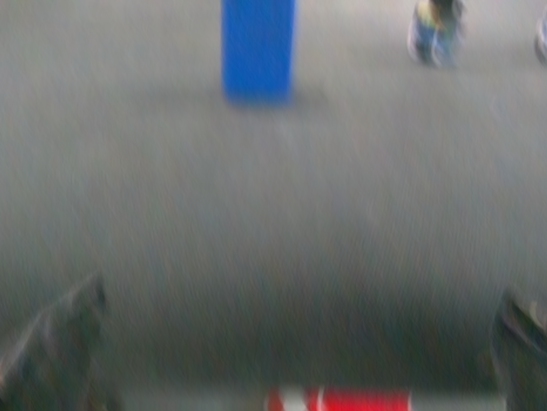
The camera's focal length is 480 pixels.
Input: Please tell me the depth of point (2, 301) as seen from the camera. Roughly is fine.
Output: 19 centimetres.
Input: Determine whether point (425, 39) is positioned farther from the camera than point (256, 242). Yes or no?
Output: Yes.
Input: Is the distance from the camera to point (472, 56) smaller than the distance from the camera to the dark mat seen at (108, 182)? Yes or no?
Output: No.
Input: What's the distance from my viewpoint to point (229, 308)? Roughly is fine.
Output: 19 centimetres.
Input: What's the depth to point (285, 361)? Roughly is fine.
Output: 19 centimetres.
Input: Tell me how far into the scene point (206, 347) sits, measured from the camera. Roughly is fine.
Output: 19 centimetres.
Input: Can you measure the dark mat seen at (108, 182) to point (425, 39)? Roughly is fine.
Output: 34 centimetres.
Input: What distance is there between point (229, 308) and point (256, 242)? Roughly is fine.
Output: 3 centimetres.
